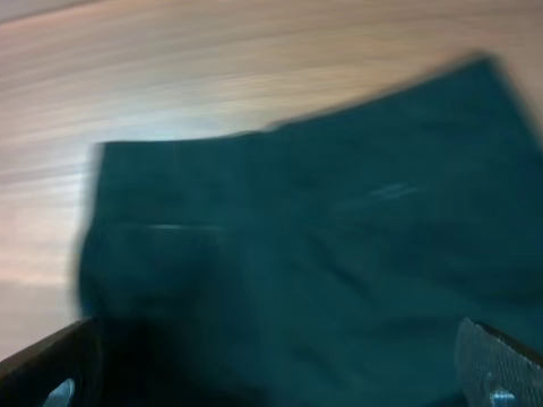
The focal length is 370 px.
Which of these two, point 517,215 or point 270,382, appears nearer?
point 517,215

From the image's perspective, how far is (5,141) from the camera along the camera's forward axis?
0.528m

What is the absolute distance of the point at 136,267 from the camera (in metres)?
0.421

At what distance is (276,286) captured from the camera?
361mm

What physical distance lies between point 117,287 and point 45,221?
5.70 inches

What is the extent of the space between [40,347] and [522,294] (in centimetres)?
33.3

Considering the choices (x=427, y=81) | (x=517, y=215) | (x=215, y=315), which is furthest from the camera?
(x=215, y=315)

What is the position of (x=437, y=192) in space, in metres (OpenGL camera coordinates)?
(0.149, 0.010, -0.323)

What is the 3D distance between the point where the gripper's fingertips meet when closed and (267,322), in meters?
0.277

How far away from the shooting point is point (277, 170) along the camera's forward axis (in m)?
0.379

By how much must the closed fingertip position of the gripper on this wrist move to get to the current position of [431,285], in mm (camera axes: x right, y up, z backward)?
(136, -37, -219)

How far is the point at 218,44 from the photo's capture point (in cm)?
42.7

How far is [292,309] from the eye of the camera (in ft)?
1.157

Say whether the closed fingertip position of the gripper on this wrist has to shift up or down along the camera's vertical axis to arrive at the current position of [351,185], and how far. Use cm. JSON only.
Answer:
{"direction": "up", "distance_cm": 5.1}

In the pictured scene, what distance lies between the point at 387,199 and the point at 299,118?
0.405ft

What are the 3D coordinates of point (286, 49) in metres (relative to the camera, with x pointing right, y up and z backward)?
(0.017, 0.168, -0.396)

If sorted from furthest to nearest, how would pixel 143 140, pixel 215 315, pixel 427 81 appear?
1. pixel 143 140
2. pixel 215 315
3. pixel 427 81

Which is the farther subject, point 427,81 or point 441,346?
point 427,81

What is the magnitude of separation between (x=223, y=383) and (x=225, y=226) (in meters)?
0.157

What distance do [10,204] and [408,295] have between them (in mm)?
514

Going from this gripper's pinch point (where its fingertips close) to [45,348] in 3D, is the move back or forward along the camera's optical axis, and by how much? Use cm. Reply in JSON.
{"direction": "back", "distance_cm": 2.0}

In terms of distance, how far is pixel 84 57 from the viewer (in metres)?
0.499

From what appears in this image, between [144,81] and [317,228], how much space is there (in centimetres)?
28.5

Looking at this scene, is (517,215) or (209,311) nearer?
(517,215)

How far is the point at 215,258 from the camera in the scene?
1.275 ft

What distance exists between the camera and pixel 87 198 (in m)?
0.461

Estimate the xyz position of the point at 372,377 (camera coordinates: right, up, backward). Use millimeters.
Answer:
(90, -153, -319)
